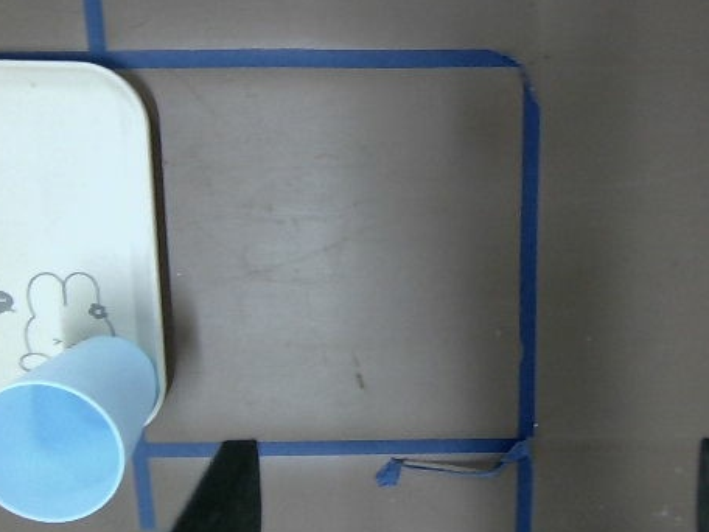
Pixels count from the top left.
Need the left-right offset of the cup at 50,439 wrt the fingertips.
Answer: left: 0.228 meters
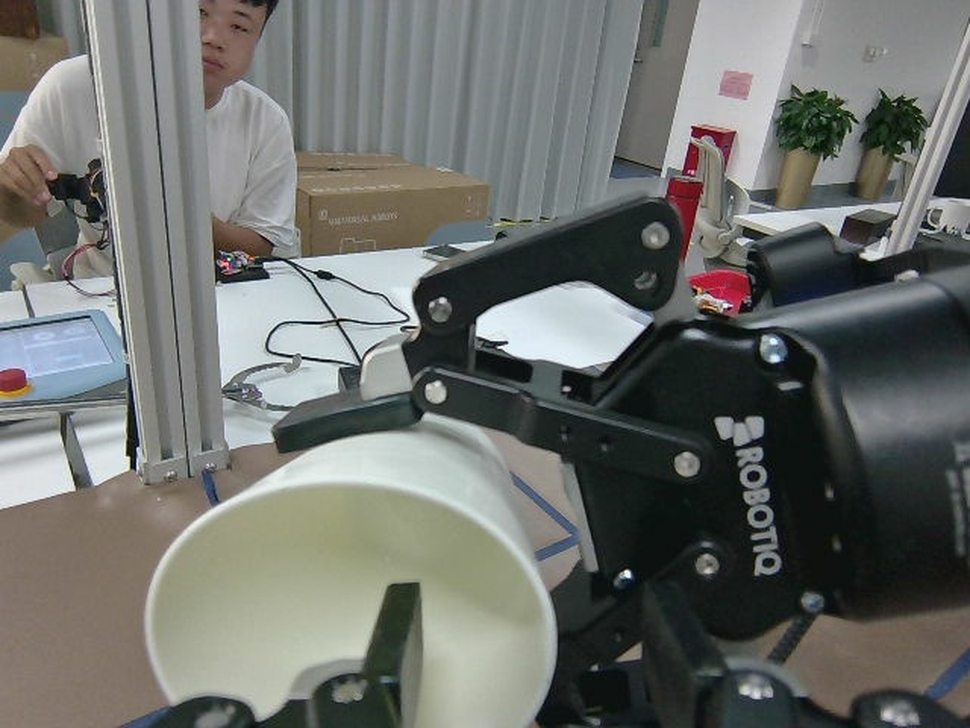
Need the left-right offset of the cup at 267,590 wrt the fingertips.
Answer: left: 0.062 meters
